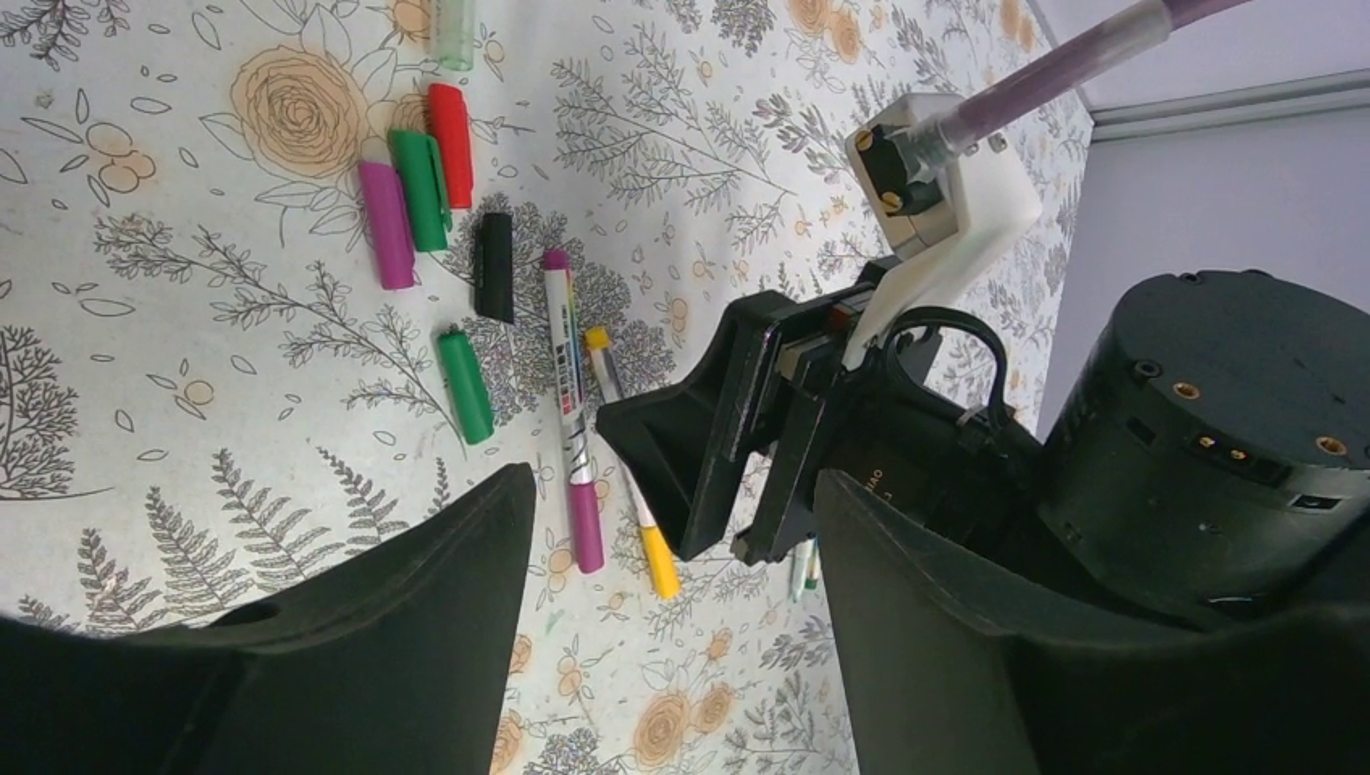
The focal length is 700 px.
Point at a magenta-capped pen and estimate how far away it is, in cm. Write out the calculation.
Location: (383, 194)
Endpoints: (375, 162), (402, 288)
Span in pixels = sqrt((402 - 375)**2 + (288 - 162)**2) = 129 px
Physical span ~ 4.1 cm
Distance = focal length * physical span / span in pixels = 700 * 4.1 / 129 = 22.2 cm
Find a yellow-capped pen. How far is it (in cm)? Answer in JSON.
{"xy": [596, 338], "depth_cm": 30.0}
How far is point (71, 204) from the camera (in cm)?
18.2
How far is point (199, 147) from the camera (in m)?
0.20
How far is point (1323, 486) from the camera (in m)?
0.12
